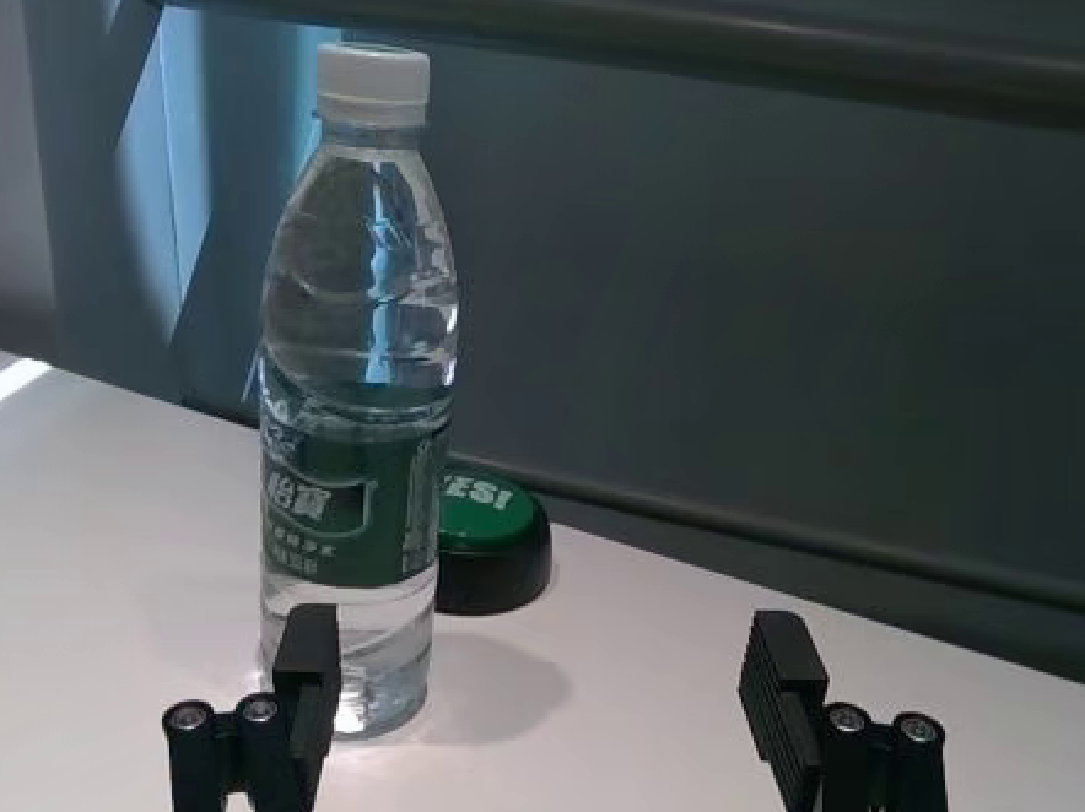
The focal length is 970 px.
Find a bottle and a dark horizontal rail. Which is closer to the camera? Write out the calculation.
Bottle: pixel (357, 364), depth ~ 27.2 cm
Dark horizontal rail: pixel (715, 40), depth ~ 59.8 cm
Compare the depths: 27.2 < 59.8
Answer: bottle
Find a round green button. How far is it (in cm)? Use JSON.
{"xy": [487, 511], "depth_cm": 43.0}
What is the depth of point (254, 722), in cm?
14.0
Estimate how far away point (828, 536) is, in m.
0.78
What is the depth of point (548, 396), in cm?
103.0
